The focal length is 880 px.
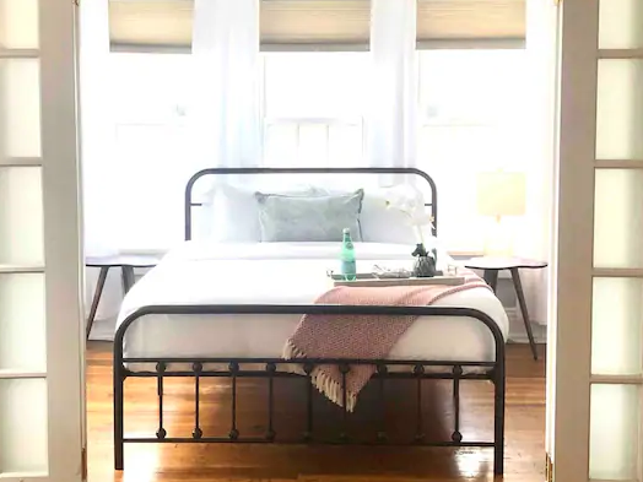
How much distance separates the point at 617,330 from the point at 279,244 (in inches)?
100

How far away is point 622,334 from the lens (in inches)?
114

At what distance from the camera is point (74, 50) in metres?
2.71

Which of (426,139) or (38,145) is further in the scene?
(426,139)

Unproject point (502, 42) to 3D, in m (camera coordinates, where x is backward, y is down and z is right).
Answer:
(-5.82, -1.32, 1.19)

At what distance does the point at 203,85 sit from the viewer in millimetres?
5717

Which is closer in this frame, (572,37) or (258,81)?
(572,37)

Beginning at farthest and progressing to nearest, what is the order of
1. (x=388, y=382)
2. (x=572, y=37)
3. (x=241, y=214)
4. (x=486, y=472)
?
(x=241, y=214) → (x=388, y=382) → (x=486, y=472) → (x=572, y=37)

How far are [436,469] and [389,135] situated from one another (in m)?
2.65

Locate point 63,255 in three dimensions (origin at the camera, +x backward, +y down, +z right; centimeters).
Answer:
(-275, 5, -81)

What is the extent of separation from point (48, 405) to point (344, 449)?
1.41 meters

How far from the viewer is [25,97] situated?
2.71 m

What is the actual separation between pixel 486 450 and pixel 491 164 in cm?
256

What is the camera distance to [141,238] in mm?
6002

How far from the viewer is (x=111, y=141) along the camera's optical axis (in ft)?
19.0

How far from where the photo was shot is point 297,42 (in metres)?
5.83

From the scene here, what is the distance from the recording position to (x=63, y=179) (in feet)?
8.91

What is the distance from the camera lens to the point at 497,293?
19.4ft

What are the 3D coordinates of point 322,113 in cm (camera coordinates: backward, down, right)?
(-595, -87, 0)

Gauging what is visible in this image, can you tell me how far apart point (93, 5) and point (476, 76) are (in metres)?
2.58

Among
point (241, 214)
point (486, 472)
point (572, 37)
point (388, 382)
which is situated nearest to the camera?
point (572, 37)

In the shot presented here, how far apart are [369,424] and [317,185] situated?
209 centimetres

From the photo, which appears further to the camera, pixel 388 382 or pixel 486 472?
pixel 388 382
